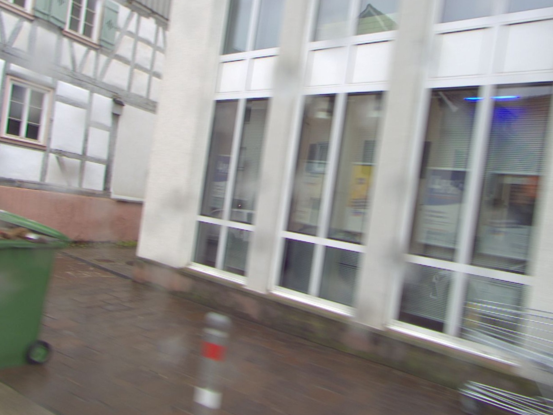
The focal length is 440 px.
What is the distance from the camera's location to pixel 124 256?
1088 centimetres

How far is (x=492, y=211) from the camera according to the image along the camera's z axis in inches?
186

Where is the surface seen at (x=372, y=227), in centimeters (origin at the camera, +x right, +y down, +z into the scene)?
(113, 22, 516)

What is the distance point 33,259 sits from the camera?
11.7 feet

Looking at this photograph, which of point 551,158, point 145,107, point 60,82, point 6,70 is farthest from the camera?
point 145,107

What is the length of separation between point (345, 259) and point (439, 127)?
6.41ft

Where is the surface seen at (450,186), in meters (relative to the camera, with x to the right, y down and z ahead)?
(1.99, -0.22, 5.06)

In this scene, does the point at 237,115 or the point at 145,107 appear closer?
the point at 237,115

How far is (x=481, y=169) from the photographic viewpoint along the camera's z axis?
4638mm

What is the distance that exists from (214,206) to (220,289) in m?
1.62

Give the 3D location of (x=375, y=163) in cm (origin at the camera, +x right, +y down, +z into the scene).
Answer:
(122, -52, 547)

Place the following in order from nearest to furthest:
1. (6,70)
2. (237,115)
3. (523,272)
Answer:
(523,272)
(237,115)
(6,70)

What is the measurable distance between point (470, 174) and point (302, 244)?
247 centimetres

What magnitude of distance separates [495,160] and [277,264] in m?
3.00

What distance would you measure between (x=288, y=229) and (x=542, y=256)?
10.2 feet

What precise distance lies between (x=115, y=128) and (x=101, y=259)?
398 centimetres

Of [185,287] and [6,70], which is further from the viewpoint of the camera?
[6,70]

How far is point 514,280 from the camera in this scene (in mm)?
4352

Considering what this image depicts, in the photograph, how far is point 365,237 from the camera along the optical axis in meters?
5.11

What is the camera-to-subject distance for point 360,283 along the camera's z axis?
515 cm

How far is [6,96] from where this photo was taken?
10.0 meters

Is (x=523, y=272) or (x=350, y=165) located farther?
(x=350, y=165)

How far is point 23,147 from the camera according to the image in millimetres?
10428
